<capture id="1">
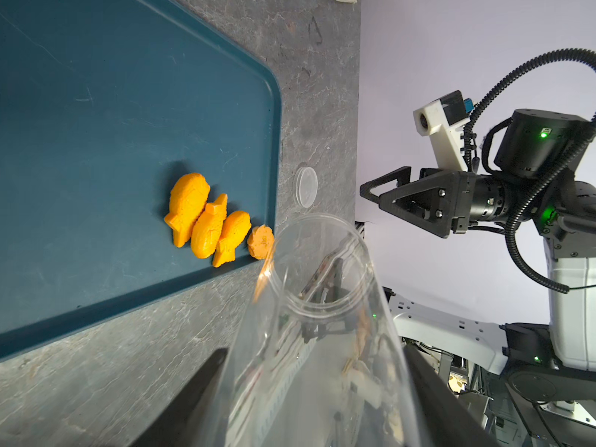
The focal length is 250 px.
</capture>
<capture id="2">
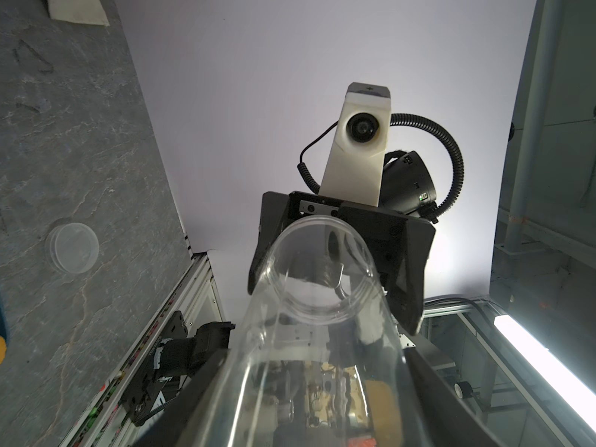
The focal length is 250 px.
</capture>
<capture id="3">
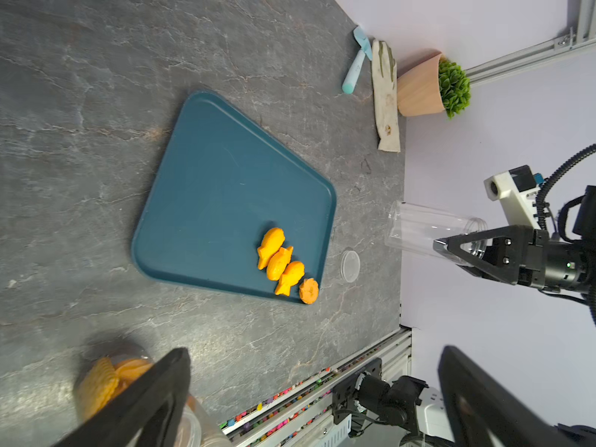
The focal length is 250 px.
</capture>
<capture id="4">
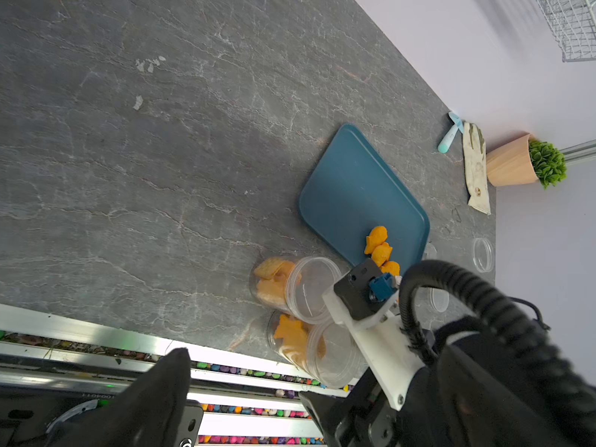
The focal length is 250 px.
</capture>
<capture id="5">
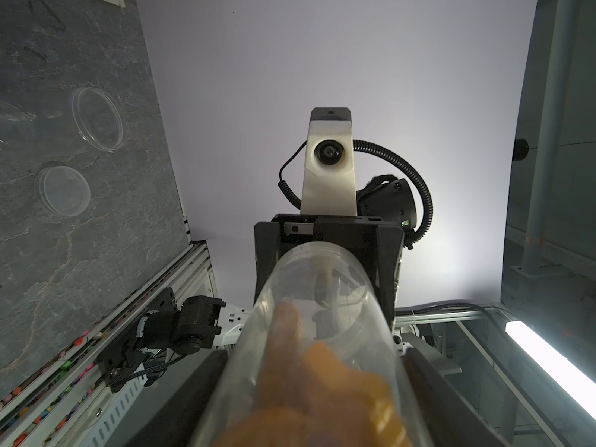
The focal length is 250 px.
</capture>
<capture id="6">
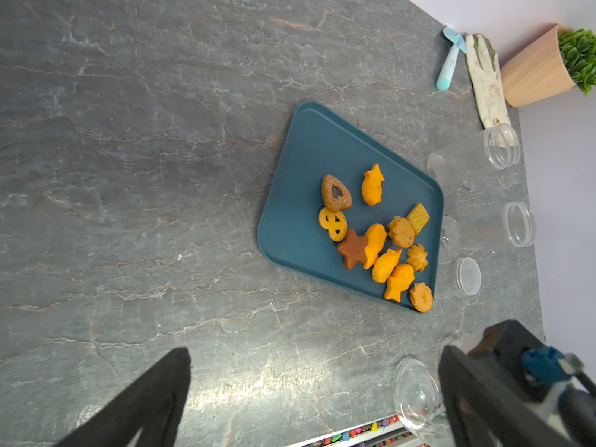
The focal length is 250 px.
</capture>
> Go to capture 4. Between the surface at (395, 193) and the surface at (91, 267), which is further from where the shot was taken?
the surface at (395, 193)
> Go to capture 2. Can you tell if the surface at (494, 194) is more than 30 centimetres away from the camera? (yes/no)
yes
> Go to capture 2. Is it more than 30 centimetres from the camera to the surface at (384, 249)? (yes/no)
no
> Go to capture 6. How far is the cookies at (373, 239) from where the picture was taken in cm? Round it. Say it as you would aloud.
thirty-five centimetres
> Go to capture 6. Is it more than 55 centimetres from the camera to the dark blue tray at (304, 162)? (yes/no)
no
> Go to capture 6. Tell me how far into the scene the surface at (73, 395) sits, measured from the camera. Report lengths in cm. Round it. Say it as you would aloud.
twenty-two centimetres
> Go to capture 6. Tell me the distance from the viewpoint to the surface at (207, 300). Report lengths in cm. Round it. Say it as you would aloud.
twenty-seven centimetres
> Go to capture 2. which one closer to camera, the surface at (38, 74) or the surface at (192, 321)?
the surface at (38, 74)
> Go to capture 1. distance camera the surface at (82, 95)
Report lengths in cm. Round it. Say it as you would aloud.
sixteen centimetres
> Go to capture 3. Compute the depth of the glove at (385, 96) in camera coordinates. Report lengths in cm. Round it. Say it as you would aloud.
sixty-three centimetres
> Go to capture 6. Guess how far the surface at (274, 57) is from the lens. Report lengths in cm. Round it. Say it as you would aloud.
thirty-four centimetres
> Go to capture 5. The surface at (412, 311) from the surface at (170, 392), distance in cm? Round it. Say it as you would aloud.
sixty-seven centimetres
